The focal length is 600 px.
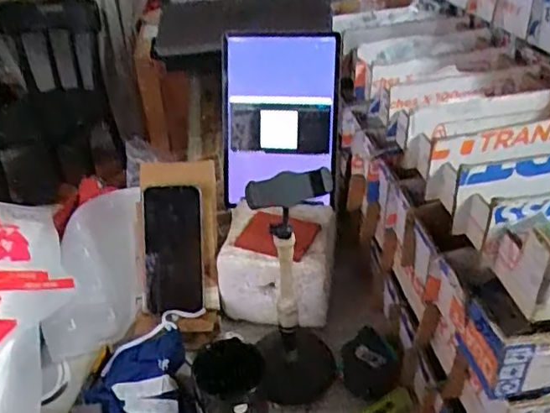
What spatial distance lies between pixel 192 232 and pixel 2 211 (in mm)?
317

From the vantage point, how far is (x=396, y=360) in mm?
726

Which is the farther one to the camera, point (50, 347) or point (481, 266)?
point (50, 347)

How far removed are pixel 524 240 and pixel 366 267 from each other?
46.0 cm

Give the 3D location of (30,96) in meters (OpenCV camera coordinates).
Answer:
(-1.099, -0.496, 2.664)

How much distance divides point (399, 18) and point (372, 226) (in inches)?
12.29

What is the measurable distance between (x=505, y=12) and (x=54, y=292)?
69.4 cm

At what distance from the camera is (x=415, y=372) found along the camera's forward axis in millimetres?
708

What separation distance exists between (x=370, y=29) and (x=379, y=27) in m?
0.019

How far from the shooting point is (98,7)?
217.6 cm

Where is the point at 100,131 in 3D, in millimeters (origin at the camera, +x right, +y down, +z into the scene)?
(-770, -331, 2621)

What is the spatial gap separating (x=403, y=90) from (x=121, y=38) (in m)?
1.655

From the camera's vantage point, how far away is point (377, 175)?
0.790 m

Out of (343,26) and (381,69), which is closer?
(381,69)

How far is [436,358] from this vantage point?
0.660m

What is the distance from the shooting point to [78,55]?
7.957 feet

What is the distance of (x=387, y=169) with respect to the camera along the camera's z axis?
750 millimetres

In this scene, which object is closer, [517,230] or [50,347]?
[517,230]

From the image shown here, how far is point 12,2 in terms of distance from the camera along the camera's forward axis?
2.316 m

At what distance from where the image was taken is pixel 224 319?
2.827 ft

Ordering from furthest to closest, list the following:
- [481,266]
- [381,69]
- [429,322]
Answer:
[381,69]
[429,322]
[481,266]

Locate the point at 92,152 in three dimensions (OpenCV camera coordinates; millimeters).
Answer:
(-832, -247, 2714)

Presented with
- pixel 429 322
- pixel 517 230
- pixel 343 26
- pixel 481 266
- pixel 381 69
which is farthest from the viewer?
pixel 343 26
